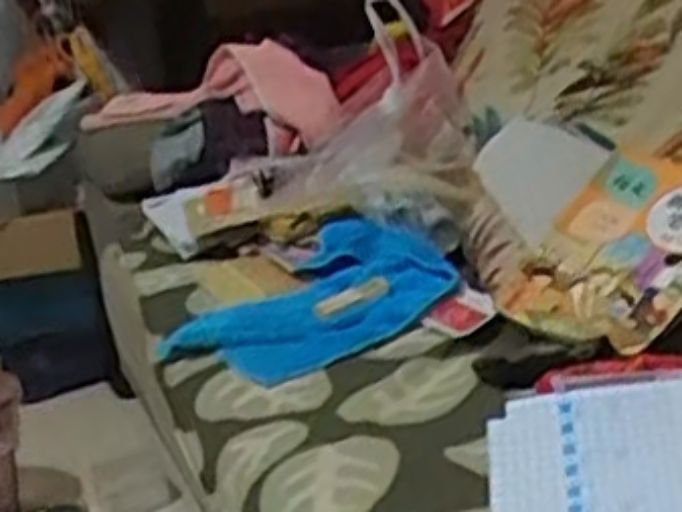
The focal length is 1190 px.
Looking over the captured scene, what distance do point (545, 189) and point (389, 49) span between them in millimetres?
471

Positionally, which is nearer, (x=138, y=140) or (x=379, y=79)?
(x=379, y=79)

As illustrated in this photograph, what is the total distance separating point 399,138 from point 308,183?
0.456 feet

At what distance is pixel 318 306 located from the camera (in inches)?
55.03

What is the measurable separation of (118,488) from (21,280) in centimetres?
63.3

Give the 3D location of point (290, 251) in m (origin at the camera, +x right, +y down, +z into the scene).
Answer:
(-0.067, -0.005, 1.590)

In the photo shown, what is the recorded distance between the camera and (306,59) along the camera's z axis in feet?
6.499

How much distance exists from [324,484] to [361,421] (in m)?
0.119

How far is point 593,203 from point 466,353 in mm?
234

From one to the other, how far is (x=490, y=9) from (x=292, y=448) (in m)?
0.917

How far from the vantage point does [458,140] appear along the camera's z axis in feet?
5.427

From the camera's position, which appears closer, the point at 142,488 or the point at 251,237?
the point at 251,237

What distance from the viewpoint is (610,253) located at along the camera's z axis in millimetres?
1259

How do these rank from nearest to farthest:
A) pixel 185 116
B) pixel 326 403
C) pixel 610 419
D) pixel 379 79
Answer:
pixel 610 419 → pixel 326 403 → pixel 379 79 → pixel 185 116

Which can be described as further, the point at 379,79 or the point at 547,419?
the point at 379,79

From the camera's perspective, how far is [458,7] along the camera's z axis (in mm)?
1902

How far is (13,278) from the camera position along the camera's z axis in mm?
2354

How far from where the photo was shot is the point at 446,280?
4.700 ft

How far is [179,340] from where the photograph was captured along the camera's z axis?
1.406 meters

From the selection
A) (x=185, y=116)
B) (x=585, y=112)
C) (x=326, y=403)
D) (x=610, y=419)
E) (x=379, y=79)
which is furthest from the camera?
(x=185, y=116)

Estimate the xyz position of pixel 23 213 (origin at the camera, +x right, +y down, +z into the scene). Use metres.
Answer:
(-0.616, -0.083, 2.363)

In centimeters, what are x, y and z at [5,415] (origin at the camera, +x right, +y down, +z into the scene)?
(-48.8, 23.3, 176.7)

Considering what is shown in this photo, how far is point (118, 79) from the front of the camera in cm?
247.9
